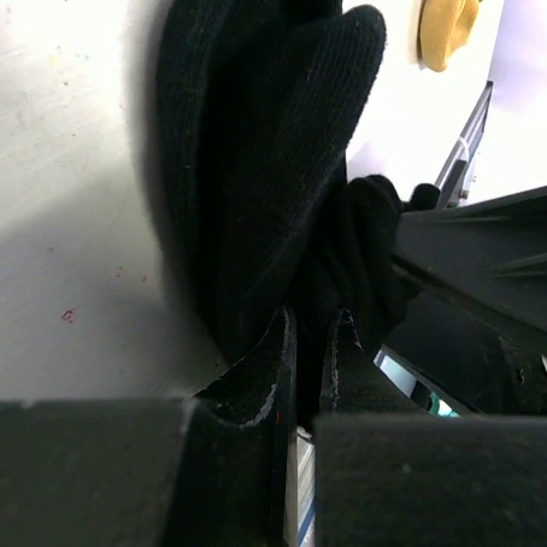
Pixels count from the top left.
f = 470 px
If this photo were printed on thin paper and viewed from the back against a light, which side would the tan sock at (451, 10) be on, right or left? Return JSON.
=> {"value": "left"}
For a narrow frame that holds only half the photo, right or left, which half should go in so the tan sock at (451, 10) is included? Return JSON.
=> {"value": "right"}
